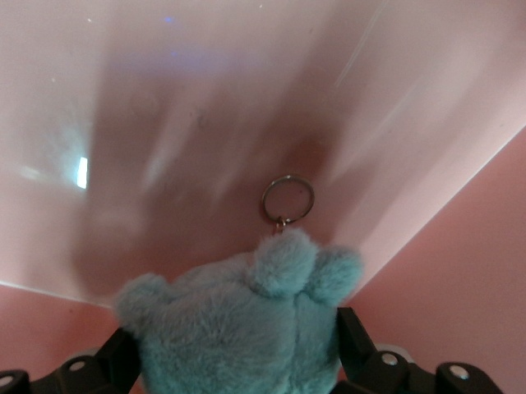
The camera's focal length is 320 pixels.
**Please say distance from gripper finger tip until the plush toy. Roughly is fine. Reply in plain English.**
The plush toy sits 4 centimeters from the gripper's fingertips.

